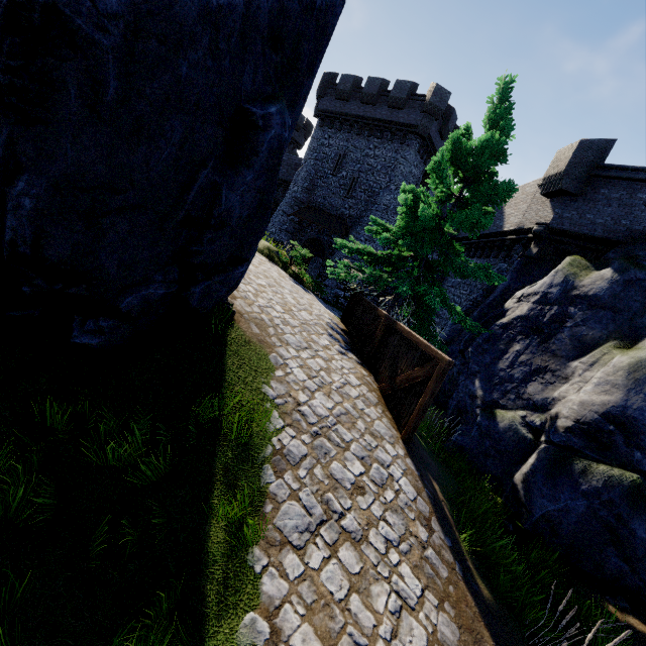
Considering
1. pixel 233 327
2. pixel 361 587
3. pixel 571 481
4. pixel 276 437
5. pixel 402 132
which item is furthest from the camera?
pixel 402 132

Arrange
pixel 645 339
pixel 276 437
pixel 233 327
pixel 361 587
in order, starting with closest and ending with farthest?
pixel 361 587 < pixel 276 437 < pixel 233 327 < pixel 645 339

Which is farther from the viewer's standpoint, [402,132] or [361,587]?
[402,132]

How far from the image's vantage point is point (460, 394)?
1104 cm

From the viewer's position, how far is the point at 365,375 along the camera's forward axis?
825cm

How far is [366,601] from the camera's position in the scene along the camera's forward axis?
147 inches

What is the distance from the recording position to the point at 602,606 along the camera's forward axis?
6.22 metres

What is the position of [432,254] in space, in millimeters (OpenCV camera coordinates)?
(8439, -5250, 24891)

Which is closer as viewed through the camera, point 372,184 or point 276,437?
point 276,437

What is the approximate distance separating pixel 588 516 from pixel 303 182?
2855 cm

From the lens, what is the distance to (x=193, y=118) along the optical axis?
299cm

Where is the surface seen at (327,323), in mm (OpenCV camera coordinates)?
(146, 16, 10367)

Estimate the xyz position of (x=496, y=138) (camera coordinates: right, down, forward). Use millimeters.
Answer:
(5481, -5832, 10227)

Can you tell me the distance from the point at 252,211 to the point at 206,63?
1735 mm

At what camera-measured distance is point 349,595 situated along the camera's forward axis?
3.71m

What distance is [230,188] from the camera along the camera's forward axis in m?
3.77

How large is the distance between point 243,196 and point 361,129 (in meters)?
26.9

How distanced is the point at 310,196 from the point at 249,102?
89.0 feet

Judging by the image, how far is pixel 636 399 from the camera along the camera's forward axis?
25.6 feet

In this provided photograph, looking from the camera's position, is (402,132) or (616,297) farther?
(402,132)

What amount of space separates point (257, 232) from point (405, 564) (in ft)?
16.5

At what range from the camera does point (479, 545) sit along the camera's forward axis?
5543 millimetres

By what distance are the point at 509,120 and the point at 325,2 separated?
9787 mm
